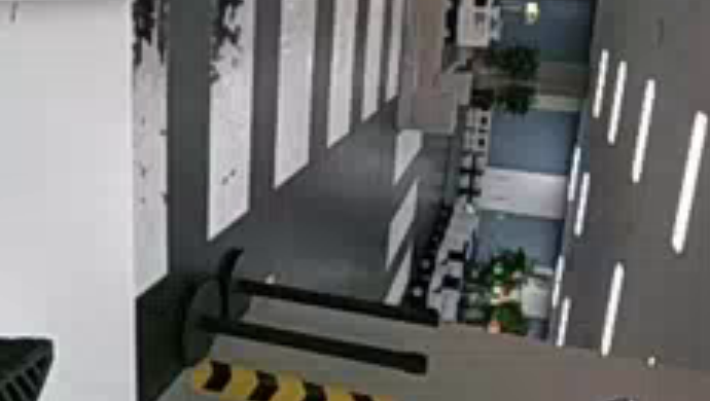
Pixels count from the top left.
<question>quick check: the surface at (29, 313) or the surface at (686, 90) closer to cam? Format: JSON</question>
<answer>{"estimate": "surface at (29, 313)"}</answer>
<question>How much is the distance from the surface at (433, 248) to the surface at (347, 20) in m? Format: JSON</question>
<answer>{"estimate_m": 7.26}</answer>
<question>Find the depth of the surface at (433, 248). [m] Format: JSON</question>
<answer>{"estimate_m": 11.09}</answer>
<question>I'd like to know the distance between the surface at (686, 90) and the surface at (29, 313). [m] Format: JSON</question>
<answer>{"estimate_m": 7.14}</answer>
<question>Which one is closer up, the surface at (125, 211) or the surface at (541, 331)? Format: JSON</question>
<answer>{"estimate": "surface at (125, 211)"}</answer>
<question>Camera-to-surface at (347, 20) range in m? Format: JSON</question>
<answer>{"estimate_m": 4.20}</answer>
